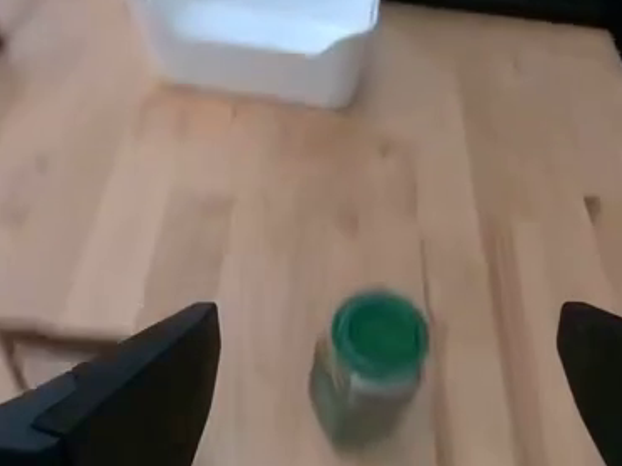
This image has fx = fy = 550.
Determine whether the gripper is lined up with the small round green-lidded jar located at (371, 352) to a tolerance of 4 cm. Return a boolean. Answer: False
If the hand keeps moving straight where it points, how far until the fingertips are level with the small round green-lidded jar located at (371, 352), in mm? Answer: 111
